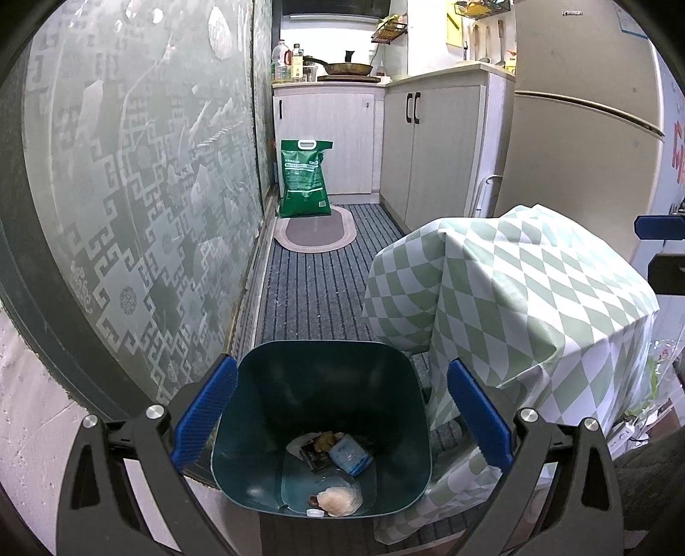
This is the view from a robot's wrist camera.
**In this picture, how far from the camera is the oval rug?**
1194mm.

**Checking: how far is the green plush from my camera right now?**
No green plush in view, so I can't say.

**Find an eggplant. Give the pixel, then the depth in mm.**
There isn't an eggplant in this view.

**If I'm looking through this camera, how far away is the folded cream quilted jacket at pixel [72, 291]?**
This image doesn't seem to have a folded cream quilted jacket in it.

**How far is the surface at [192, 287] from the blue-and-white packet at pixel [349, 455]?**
About 403mm, straight-line.

